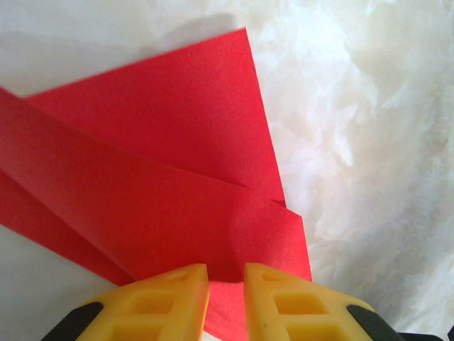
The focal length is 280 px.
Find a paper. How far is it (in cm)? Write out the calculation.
Pixel: (156, 177)
Endpoints: (28, 237), (279, 176)
Apparent span = sqrt((279 - 28)**2 + (237 - 176)**2) = 258 px
Physical span ~ 7.4 cm
Distance from the camera = focal length * physical span / apparent span = 280 * 7.4 / 258 = 8.0 cm
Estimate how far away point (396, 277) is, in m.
0.169
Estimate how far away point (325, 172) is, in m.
0.112
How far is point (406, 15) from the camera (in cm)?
11.3
